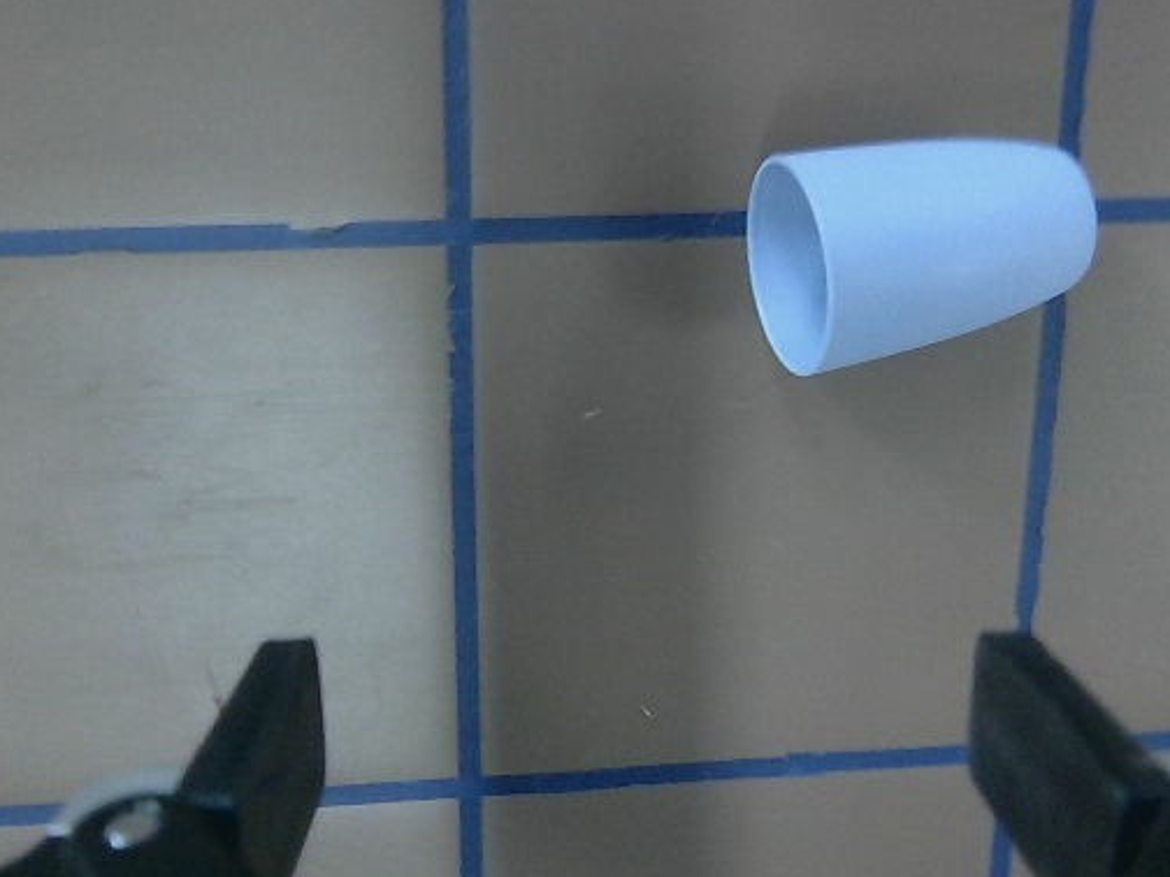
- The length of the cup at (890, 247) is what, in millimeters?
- 119 millimeters
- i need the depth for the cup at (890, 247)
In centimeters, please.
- 35.3 centimeters
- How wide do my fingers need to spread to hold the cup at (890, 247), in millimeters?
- 69 millimeters
